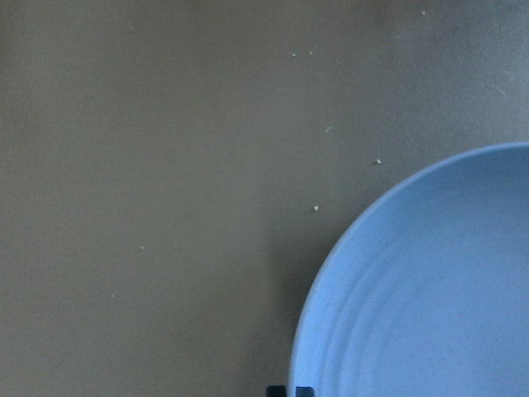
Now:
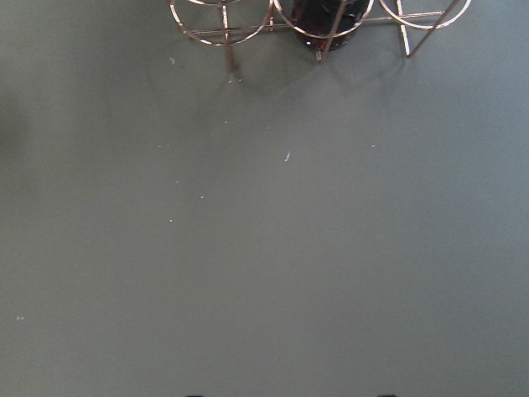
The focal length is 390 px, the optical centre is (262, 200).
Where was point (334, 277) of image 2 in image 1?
out of view
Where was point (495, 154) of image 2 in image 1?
out of view
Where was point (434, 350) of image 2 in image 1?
out of view
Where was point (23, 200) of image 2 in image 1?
[12, 152]
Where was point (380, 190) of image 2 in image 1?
out of view
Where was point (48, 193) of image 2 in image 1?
[67, 140]
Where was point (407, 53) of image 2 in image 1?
out of view
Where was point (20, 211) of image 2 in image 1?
[6, 175]
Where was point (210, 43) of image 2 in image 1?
out of view
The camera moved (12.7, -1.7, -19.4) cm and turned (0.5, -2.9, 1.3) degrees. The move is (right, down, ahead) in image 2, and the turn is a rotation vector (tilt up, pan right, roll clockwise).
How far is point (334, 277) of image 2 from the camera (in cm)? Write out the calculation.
Same point in image 1: out of view, so can't triangulate
Estimated depth ≈ 37.2 cm
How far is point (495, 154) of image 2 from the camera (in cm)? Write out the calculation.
Same point in image 1: out of view, so can't triangulate
Estimated depth ≈ 38.7 cm
